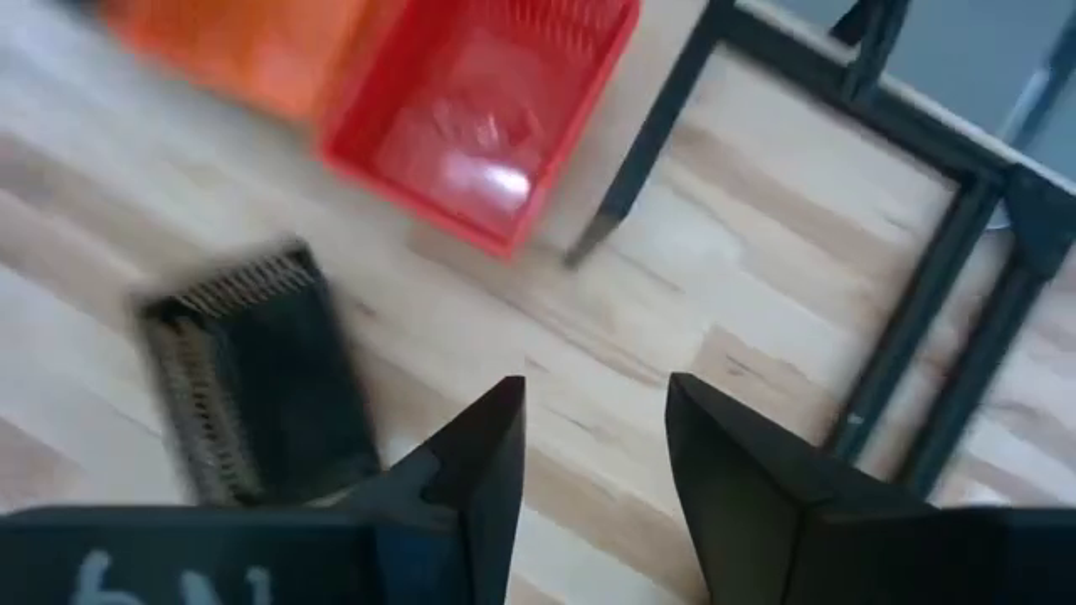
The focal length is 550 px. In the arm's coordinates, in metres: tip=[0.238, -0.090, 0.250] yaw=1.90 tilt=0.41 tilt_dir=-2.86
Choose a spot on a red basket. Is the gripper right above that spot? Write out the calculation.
Red basket: at (454, 131)
Where the gripper would land: (551, 355)
Error right in the picture ≈ -0.062 m
Error up in the picture ≈ 0.138 m
Picture right, in the arm's axes = (cos(yaw), sin(yaw)) = (cos(1.90), sin(1.90)) = (-0.323, 0.946)
Picture up, in the arm's axes = (-sin(yaw), cos(yaw)) = (-0.946, -0.323)
Move = error right × picture right + error up × picture up = -0.062 × (-0.323, 0.946) + 0.138 × (-0.946, -0.323) = (-0.111, -0.103) m
New position = tip + move = (0.238, -0.090) + (-0.111, -0.103) = (0.127, -0.193) m
Length of the move = √((-0.111)² + (-0.103)²) = 0.151 m
Lined up (within 0.02 m)? 0.151 ≥ 0.02, so no
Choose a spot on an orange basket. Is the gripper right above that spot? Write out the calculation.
Orange basket: at (263, 49)
Where the gripper would land: (551, 355)
Error right in the picture ≈ -0.182 m
Error up in the picture ≈ 0.191 m
Picture right, in the arm's axes = (cos(yaw), sin(yaw)) = (cos(1.90), sin(1.90)) = (-0.323, 0.946)
Picture up, in the arm's axes = (-sin(yaw), cos(yaw)) = (-0.946, -0.323)
Move = error right × picture right + error up × picture up = -0.182 × (-0.323, 0.946) + 0.191 × (-0.946, -0.323) = (-0.122, -0.234) m
New position = tip + move = (0.238, -0.090) + (-0.122, -0.234) = (0.116, -0.324) m
Length of the move = √((-0.122)² + (-0.234)²) = 0.264 m
Lined up (within 0.02 m)? 0.264 ≥ 0.02, so no
